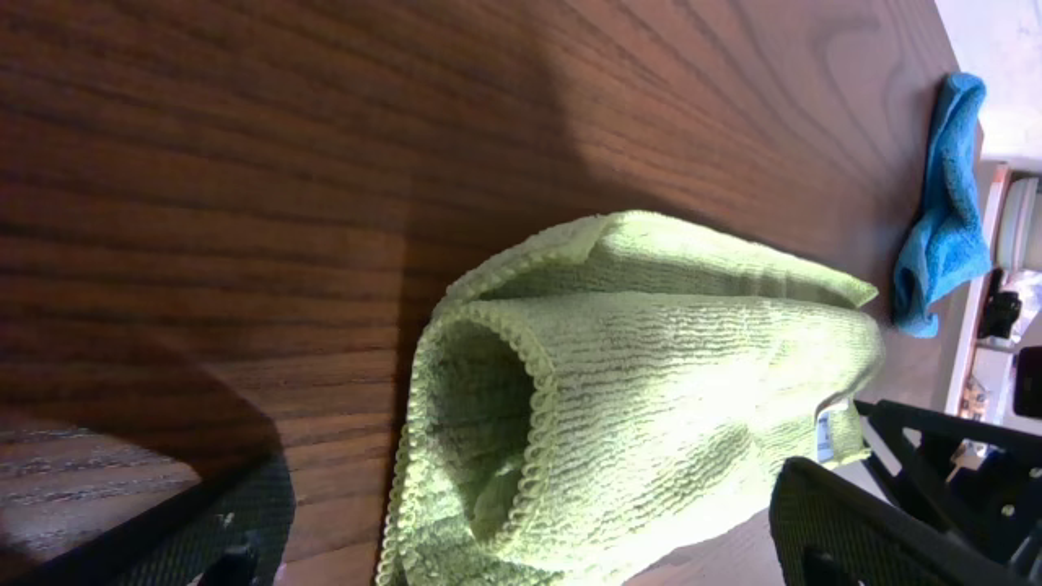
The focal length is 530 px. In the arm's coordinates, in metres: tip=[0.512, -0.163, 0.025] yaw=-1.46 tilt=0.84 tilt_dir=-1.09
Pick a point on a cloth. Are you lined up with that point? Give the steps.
Cloth: at (642, 349)
Going straight down, the gripper lands at: (519, 480)
Error right in the picture: about 0.037 m
Error up in the picture: about 0.017 m
Picture right, in the arm's axes = (cos(yaw), sin(yaw)) = (cos(-1.46), sin(-1.46)) = (0.111, -0.994)
Picture up, in the arm's axes = (-sin(yaw), cos(yaw)) = (0.994, 0.111)
Move = error right * picture right + error up * picture up = 0.037 * (0.111, -0.994) + 0.017 * (0.994, 0.111) = (0.021, -0.035) m
New position = tip + move = (0.512, -0.163) + (0.021, -0.035) = (0.533, -0.198) m
Distance to move = sqrt(0.021^2 + (-0.035)^2) = 0.041 m
Lined up (within 0.02 m)? 0.041 >= 0.02, so no
